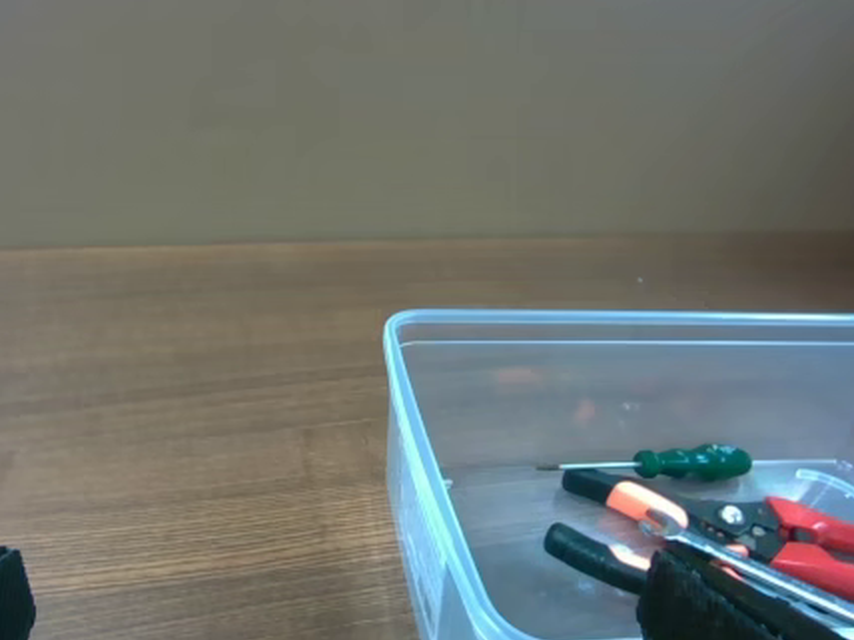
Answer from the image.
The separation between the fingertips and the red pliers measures 32.9 cm.
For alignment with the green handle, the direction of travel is right.
